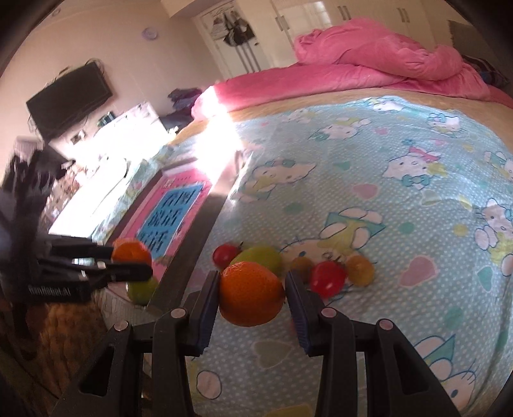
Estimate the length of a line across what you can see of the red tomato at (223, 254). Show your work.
Physical span: about 3.0 cm
Opposite edges: (214, 265), (233, 244)
Span in pixels = sqrt((233 - 214)^2 + (265 - 244)^2) = 28 px
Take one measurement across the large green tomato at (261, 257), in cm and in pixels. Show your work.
Physical span: about 4.0 cm
Opposite edges: (240, 252), (282, 263)
Span in pixels = sqrt((282 - 240)^2 + (263 - 252)^2) = 43 px
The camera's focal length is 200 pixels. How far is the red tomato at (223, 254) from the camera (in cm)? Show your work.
Distance from the camera = focal length * physical span / span in pixels = 200 * 3.0 / 28 = 21.4 cm
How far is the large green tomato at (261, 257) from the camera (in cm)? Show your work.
Distance from the camera = focal length * physical span / span in pixels = 200 * 4.0 / 43 = 18.6 cm
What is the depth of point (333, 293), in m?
0.140
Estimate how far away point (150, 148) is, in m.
1.368
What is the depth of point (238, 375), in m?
0.125
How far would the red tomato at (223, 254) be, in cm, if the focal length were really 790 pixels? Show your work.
Distance from the camera = focal length * physical span / span in pixels = 790 * 3.0 / 28 = 84.6 cm
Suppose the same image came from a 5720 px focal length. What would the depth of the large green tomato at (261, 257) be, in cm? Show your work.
Distance from the camera = focal length * physical span / span in pixels = 5720 * 4.0 / 43 = 532.1 cm
